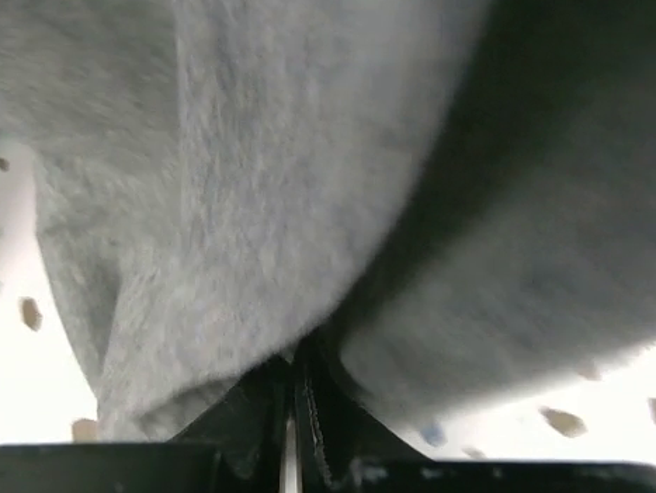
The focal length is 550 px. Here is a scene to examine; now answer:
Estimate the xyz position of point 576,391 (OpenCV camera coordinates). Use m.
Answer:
(0.080, 0.047, 0.178)

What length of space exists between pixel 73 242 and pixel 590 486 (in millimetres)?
193

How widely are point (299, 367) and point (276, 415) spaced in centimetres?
2.7

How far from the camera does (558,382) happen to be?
180mm

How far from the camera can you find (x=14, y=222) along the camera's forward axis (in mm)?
223

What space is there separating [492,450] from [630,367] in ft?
0.166

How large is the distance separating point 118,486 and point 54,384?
0.205m

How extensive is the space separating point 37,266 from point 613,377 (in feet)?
0.708

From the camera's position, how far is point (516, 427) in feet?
0.587

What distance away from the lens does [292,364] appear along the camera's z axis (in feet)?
0.399

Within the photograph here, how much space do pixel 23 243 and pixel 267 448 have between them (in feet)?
0.611

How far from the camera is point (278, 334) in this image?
0.124m

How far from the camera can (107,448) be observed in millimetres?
33

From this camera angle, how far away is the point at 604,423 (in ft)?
0.575

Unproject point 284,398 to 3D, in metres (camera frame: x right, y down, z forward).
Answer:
(-0.008, 0.028, 0.102)

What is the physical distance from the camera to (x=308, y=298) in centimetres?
12.4

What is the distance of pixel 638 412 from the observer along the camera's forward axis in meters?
0.174

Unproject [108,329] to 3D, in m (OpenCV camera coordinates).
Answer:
(-0.079, 0.030, 0.194)
